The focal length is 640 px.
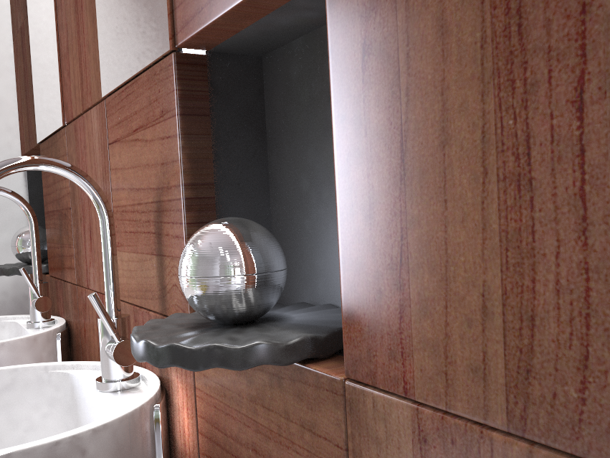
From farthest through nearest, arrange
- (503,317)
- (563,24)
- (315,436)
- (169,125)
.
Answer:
(169,125)
(315,436)
(503,317)
(563,24)

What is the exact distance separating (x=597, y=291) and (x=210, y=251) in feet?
1.16

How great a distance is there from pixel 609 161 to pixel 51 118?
1.30m

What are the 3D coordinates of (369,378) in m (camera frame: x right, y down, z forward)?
(0.05, 0.11, 0.45)

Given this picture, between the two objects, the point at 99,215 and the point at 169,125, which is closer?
the point at 169,125

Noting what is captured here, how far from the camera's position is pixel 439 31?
37cm

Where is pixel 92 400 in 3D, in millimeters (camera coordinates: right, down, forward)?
(-283, 229, 855)

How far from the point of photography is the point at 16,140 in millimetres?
1815

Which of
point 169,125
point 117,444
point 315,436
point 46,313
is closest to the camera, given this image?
point 315,436

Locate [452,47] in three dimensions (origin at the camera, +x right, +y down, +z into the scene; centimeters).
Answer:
(8, -10, 36)

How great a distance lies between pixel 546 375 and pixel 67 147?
3.81ft

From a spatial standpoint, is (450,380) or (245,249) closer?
(450,380)

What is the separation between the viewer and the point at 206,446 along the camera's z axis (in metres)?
0.73

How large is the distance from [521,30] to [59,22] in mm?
1145

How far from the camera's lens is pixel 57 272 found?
1459 mm

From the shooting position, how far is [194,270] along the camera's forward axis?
0.57 metres

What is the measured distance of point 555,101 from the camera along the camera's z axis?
303mm

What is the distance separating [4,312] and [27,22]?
2.57ft

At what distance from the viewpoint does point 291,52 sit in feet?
2.43

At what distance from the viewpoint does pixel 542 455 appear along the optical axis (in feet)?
1.06

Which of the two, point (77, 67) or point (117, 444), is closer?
point (117, 444)

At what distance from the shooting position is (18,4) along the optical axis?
1674mm

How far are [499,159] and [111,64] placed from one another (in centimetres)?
75
